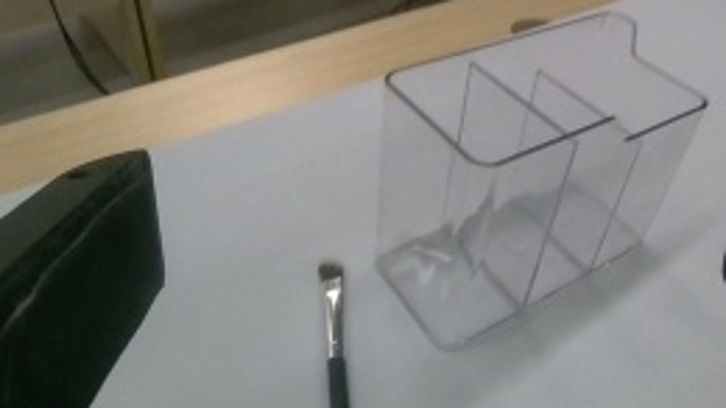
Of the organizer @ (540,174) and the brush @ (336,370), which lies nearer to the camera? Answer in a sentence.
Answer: Of the organizer @ (540,174) and the brush @ (336,370), the camera is closer to the organizer.
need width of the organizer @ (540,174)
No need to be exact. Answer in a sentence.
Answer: In reality, the organizer @ (540,174) is 14 centimeters wide.
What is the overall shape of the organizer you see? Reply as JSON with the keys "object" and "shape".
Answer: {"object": "organizer", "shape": "rectangular box with rounded corners"}
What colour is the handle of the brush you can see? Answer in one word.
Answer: Black
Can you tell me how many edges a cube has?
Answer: Twelve edges
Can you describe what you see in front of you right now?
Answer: I see a clear plastic organizer with divided compartments standing on a pale surface, with a small brush lying near it. A dark, blocky shape comes in from the left edge, and a light wood strip runs across behind the surface.
